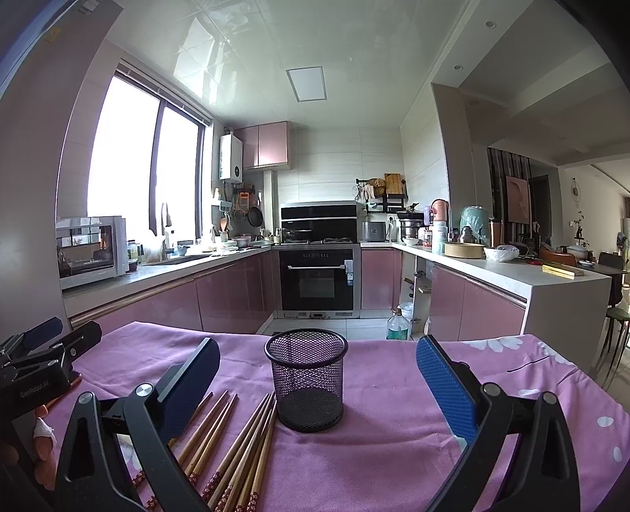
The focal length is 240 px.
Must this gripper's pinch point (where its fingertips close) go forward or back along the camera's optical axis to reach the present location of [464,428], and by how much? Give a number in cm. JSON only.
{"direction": "back", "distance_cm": 6.9}

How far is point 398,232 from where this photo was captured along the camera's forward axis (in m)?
2.440

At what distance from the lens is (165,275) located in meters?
0.855

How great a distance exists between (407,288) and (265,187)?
202.3 cm

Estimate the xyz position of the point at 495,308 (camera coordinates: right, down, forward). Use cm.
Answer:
(59.5, 11.9, 63.3)

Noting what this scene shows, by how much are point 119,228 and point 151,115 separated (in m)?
1.319

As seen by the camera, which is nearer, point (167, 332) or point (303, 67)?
point (167, 332)

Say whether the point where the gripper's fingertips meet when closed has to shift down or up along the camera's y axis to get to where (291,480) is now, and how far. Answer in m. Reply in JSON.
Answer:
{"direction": "down", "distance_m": 0.154}

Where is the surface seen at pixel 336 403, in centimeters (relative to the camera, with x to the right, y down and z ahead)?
(2.3, 14.6, 24.1)

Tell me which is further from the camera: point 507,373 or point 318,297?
point 318,297

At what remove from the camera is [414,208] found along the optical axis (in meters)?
2.067

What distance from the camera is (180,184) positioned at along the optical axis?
6.238 feet

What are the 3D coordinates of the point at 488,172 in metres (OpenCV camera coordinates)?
(2.448, -1.425, 2.585)

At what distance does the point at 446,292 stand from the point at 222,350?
106.6cm

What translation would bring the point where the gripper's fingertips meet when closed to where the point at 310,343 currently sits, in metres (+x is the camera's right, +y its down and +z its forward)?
(-0.007, 0.047, 0.149)

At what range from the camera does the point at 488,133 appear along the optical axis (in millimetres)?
2176

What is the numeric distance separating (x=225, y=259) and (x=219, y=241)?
2.828ft

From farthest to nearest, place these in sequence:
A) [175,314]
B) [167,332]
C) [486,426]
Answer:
1. [175,314]
2. [167,332]
3. [486,426]

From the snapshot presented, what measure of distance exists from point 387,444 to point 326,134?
3.135 meters

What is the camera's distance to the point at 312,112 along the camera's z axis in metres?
2.260

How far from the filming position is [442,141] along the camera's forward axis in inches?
58.17

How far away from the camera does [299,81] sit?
162.3 centimetres

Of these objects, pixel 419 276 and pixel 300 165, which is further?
pixel 300 165

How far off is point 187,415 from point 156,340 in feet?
1.534

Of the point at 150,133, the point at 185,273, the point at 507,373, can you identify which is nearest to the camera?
the point at 507,373

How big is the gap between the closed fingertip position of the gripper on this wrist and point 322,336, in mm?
154

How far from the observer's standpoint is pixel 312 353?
0.273m
